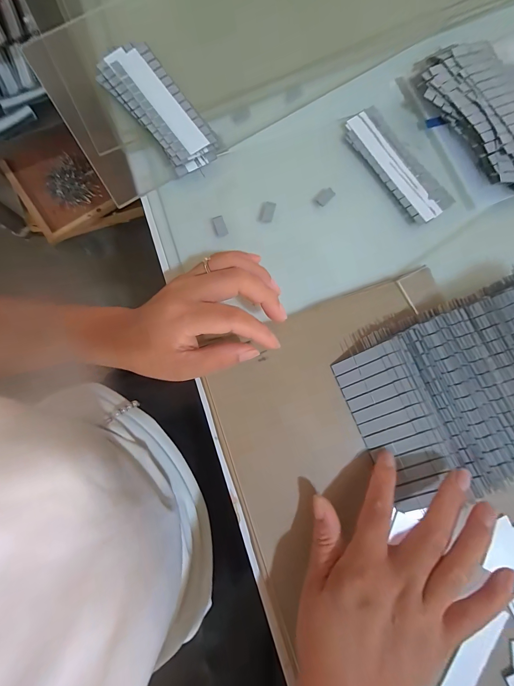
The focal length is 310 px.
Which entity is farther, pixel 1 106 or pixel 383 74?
pixel 1 106

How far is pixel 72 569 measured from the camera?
20.2cm

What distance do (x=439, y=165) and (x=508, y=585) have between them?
0.340 m

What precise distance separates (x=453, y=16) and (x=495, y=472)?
1.491ft

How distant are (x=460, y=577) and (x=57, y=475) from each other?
0.263 meters

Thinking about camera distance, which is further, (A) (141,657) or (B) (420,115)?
(B) (420,115)

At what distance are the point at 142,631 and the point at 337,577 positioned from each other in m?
0.147

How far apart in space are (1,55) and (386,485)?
3.881 feet

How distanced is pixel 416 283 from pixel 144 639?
1.144ft

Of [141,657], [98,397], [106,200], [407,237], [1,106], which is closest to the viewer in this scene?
[141,657]

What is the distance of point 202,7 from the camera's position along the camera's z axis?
38.8 centimetres

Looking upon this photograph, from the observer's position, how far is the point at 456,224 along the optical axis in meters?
0.288

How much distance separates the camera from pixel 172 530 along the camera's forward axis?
0.300m

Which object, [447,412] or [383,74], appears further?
[383,74]

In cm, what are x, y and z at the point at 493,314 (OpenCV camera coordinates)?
(18.3, -2.2, 23.7)

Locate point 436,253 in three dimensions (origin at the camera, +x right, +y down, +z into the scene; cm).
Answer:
(16.9, -8.5, 28.7)

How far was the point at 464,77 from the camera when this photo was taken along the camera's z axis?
29.0 centimetres

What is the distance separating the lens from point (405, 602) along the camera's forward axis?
0.632ft

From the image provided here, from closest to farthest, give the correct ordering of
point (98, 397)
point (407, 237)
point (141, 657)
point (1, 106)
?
point (141, 657), point (407, 237), point (98, 397), point (1, 106)

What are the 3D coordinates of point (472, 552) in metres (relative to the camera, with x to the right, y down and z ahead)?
(0.132, 0.127, 0.192)

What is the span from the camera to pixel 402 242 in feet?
0.947

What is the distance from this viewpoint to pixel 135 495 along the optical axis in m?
0.291

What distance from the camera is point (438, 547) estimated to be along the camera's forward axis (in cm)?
19.7
